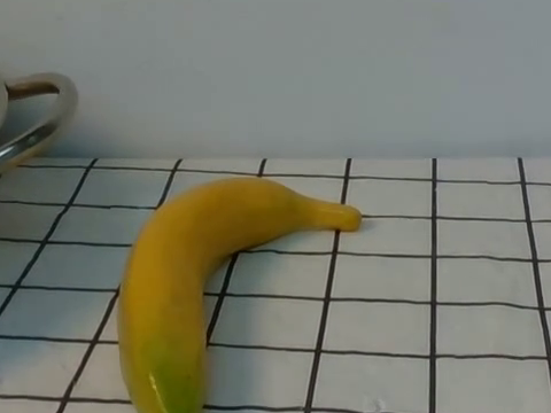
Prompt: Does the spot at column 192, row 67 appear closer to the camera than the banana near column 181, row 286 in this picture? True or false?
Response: False

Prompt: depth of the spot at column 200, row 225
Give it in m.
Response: 0.463 meters

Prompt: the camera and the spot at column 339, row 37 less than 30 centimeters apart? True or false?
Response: False

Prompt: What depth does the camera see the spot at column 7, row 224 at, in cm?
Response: 53.1 centimeters

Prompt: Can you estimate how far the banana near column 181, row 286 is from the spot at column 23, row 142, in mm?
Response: 89 millimeters

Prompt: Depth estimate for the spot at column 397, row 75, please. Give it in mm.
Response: 558 millimeters

